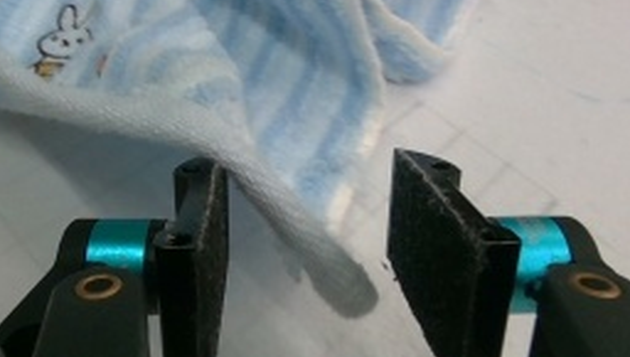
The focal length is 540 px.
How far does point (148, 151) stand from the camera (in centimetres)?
16.6

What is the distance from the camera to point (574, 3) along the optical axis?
286 millimetres

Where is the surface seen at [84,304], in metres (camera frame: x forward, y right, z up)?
(0.064, -0.029, -0.016)

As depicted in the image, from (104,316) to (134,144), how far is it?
113 mm

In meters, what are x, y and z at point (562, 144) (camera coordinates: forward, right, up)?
(0.215, 0.093, 0.013)

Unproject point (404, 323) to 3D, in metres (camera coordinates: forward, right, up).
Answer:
(0.151, 0.024, -0.040)

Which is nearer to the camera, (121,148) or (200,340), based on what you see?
(200,340)

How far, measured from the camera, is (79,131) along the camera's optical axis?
0.541ft

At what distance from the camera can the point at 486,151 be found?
20.3cm

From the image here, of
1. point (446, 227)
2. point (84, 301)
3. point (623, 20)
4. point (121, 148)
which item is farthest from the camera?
point (623, 20)

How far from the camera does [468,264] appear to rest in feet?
0.266

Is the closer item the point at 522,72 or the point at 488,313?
the point at 488,313

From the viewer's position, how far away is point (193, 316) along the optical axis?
0.074 metres

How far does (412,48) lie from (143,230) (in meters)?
0.150

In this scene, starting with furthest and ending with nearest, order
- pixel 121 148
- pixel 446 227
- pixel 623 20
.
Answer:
pixel 623 20
pixel 121 148
pixel 446 227

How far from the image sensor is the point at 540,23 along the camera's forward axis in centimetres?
26.7

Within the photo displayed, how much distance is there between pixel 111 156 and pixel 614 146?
189mm

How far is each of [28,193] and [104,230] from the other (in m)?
0.084

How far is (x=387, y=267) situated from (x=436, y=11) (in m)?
0.108

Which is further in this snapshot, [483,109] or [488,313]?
[483,109]

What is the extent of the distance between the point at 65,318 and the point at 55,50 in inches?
5.29

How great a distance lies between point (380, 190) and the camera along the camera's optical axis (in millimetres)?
179

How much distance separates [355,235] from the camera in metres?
0.166
